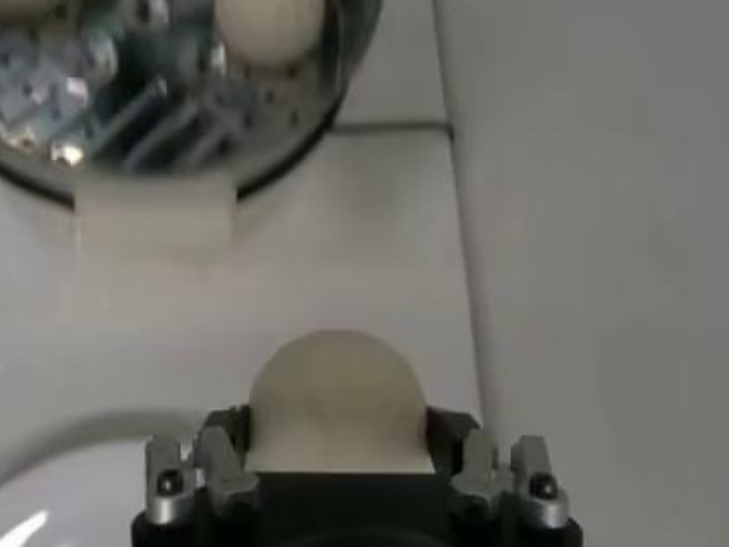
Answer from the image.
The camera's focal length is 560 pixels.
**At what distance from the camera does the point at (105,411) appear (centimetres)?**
The point at (105,411) sits about 42.2 cm away.

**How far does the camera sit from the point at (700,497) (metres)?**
The point at (700,497) sits about 0.314 m away.

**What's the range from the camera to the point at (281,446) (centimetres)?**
Approximately 21.1 cm.

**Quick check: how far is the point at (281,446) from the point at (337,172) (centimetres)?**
Around 35.8 cm, point to point.

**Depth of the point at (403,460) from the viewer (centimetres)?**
Somewhere near 21.2 cm.

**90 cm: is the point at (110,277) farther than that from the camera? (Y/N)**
N

